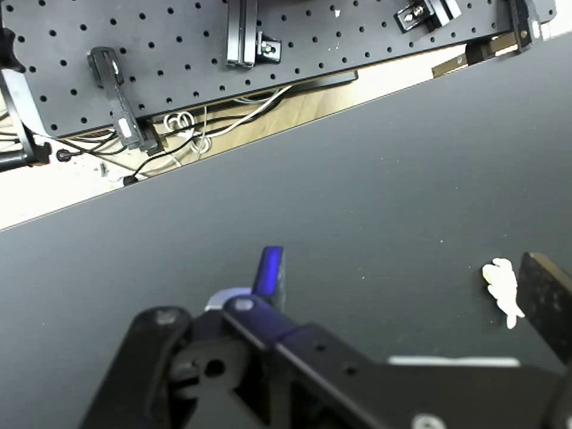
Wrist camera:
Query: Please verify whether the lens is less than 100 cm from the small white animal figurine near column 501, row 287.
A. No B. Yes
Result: B
